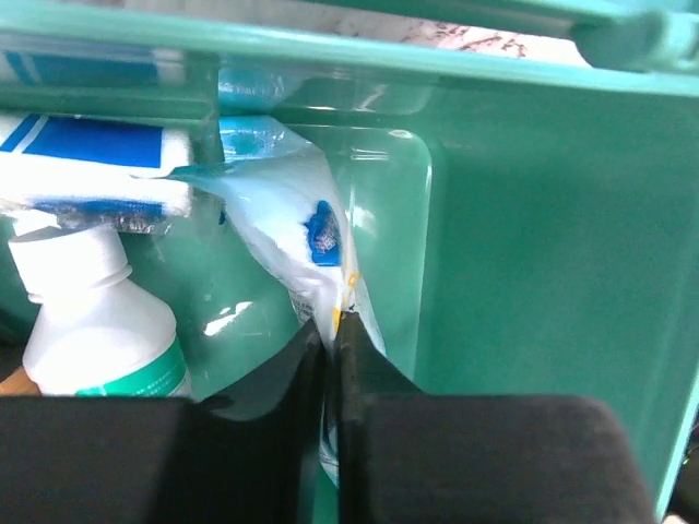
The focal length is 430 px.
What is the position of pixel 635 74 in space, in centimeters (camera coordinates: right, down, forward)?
(4.6, -3.2, 6.9)

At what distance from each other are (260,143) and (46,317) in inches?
3.41

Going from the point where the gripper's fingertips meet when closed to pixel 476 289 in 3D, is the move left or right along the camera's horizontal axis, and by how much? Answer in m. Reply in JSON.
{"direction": "right", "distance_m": 0.058}

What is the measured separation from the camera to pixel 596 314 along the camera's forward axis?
12.3 centimetres

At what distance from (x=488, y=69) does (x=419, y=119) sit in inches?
4.75

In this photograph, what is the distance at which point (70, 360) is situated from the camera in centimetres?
12.9

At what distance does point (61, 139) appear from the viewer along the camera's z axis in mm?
123

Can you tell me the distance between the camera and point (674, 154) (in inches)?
3.82

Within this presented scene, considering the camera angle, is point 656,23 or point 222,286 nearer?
point 656,23

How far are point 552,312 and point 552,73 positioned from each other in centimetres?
9.3

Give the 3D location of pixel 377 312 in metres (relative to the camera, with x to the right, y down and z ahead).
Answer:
(0.012, 0.022, 0.210)

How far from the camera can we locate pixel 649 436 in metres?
0.112

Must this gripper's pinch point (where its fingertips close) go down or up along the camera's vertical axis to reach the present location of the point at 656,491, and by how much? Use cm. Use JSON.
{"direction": "down", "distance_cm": 4.2}

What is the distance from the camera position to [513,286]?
0.155m

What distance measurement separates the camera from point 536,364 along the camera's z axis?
149 mm

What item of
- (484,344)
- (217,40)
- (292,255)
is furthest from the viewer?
(484,344)

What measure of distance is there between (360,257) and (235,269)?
0.057 metres

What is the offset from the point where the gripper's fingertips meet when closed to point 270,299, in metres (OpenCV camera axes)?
(-0.029, -0.005, 0.037)

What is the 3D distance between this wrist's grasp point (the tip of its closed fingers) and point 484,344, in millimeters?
68

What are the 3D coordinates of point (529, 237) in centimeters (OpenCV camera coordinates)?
(5.9, -1.0, 14.4)

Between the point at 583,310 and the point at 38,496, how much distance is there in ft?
0.437

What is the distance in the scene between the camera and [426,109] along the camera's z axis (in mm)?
167

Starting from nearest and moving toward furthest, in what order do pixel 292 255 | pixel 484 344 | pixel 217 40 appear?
1. pixel 217 40
2. pixel 292 255
3. pixel 484 344

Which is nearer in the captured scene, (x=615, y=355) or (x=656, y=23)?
(x=656, y=23)

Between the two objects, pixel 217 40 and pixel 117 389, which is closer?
pixel 217 40

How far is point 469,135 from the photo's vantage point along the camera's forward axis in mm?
166
